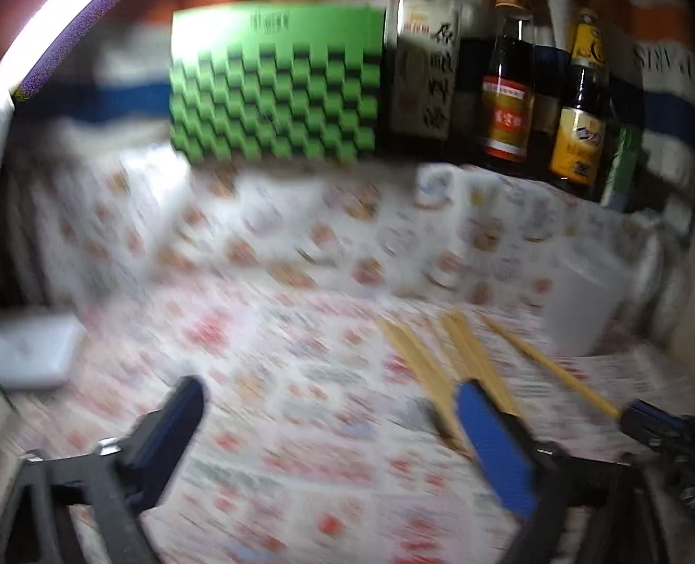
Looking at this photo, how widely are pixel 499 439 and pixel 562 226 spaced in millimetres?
316

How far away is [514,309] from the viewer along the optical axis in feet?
1.16

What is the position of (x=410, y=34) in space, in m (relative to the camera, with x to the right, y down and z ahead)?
(0.064, -0.233, 0.230)

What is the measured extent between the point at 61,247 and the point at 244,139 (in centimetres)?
31.1

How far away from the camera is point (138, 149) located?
28.0 cm

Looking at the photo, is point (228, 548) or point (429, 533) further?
point (429, 533)

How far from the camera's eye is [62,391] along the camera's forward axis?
0.559 feet

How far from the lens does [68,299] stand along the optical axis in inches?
12.45

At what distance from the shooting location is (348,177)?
0.918 ft

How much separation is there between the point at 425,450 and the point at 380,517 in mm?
58

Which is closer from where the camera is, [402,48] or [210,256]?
[402,48]

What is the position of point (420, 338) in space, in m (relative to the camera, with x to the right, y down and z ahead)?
(0.069, 0.052, 0.291)

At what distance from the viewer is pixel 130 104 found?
0.25 m

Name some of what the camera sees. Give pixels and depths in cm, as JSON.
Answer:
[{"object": "held chopstick", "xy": [554, 370], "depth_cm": 26.0}, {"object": "green checkered board", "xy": [273, 84], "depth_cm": 21.4}]

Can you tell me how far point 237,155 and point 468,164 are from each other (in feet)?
0.73

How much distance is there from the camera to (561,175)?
11.87 inches

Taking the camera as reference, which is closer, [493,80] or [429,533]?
[429,533]

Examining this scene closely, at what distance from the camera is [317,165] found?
273 mm
